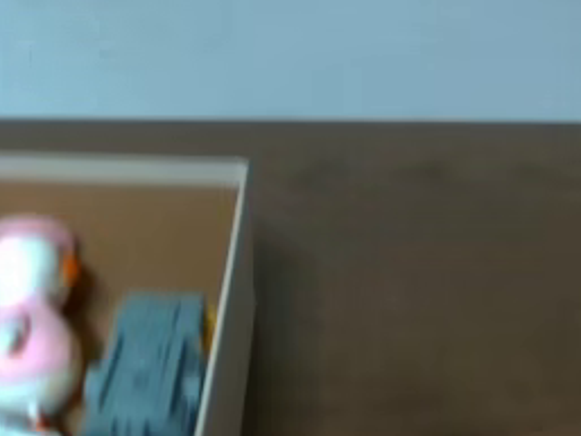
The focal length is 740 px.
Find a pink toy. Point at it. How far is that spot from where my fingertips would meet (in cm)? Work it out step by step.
Where the fingertips would meet: pixel (245, 381), depth: about 9.5 cm
Pink toy: pixel (14, 272), depth: about 37.3 cm
Ahead = object depth - fingertip depth = 37.3 - 9.5 = 27.8 cm
Right of the fingertips: about -11.8 cm
Down from the fingertips: about 4.7 cm
Total distance = sqrt(ahead^2 + right^2 + down^2) = sqrt(27.8^2 + (-11.8)^2 + 4.7^2) = 30.6 cm
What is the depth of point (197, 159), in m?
0.59
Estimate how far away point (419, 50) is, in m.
0.58
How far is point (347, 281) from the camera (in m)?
0.45
